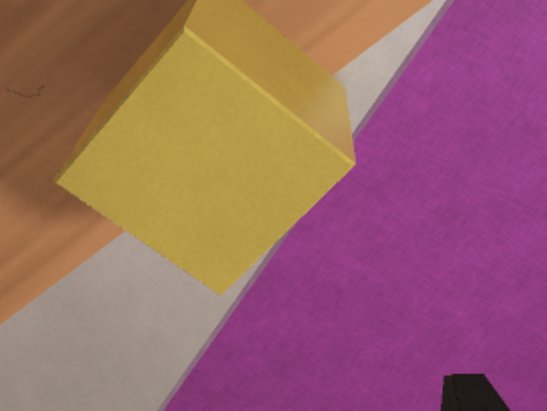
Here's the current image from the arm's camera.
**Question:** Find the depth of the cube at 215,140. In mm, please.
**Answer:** It's roughly 117 millimetres from the lens.

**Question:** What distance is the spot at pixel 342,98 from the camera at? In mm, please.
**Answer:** It's 141 millimetres away.

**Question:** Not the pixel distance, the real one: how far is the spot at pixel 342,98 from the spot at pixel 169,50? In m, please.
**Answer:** The distance is about 0.04 metres.

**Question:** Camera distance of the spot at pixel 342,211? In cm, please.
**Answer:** Around 95 centimetres.

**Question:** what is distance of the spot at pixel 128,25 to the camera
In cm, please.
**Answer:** Around 14 centimetres.

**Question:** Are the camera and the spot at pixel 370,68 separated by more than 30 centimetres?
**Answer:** no

